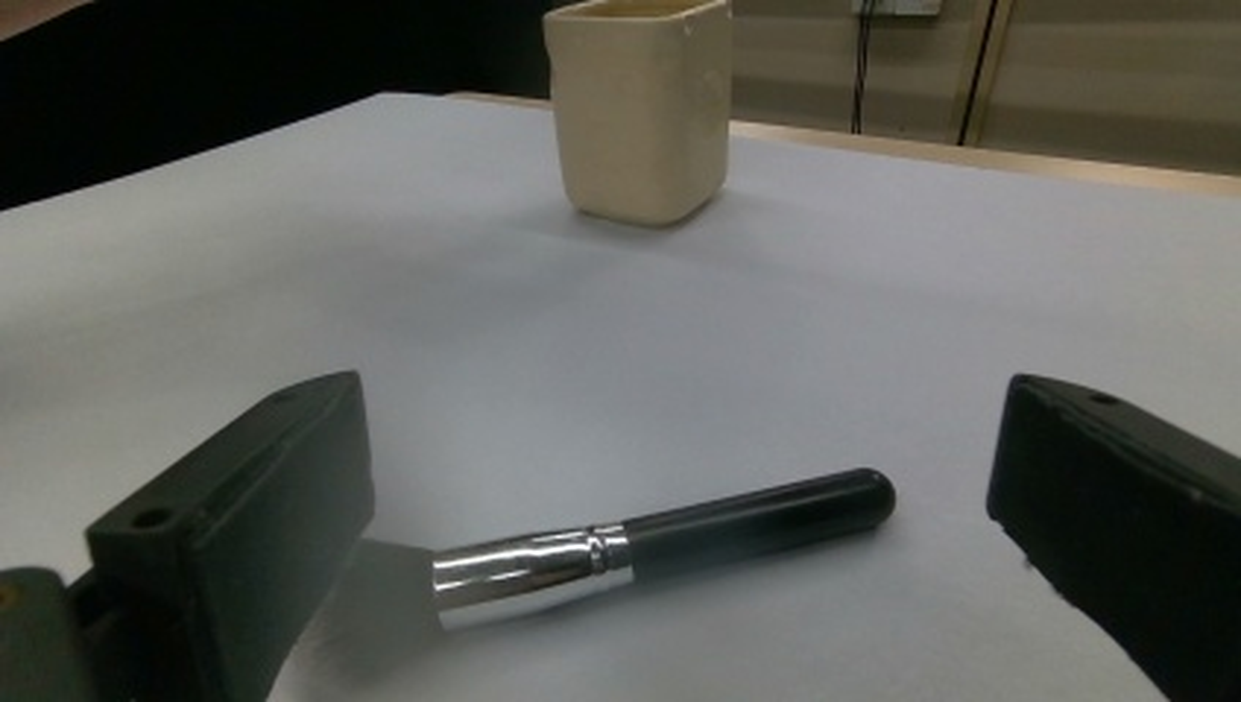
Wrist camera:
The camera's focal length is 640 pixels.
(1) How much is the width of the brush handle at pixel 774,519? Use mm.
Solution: Approximately 16 mm.
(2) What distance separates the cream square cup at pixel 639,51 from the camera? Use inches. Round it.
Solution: Approximately 12 in.
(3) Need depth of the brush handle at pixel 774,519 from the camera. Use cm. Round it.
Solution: Approximately 18 cm.
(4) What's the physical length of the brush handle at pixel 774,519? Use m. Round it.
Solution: Approximately 0.08 m.
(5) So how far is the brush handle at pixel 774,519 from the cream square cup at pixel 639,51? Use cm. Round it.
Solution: Approximately 23 cm.
